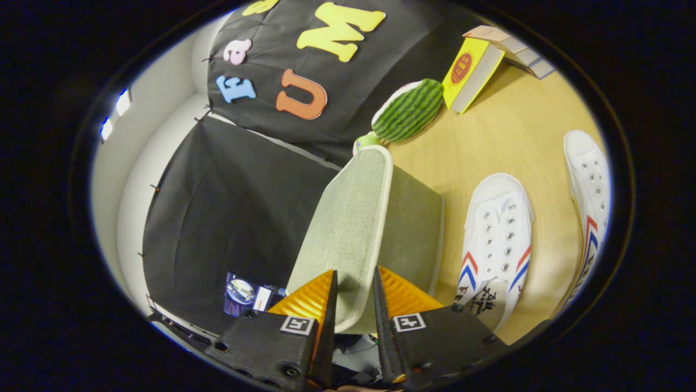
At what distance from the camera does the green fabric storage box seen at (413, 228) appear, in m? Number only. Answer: 0.21
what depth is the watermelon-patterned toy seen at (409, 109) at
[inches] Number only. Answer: 16
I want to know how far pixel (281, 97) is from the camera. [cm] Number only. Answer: 77
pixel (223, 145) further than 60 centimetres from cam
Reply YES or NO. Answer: YES.
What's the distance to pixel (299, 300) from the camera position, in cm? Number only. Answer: 9
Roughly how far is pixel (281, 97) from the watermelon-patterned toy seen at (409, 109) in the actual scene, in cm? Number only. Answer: 77
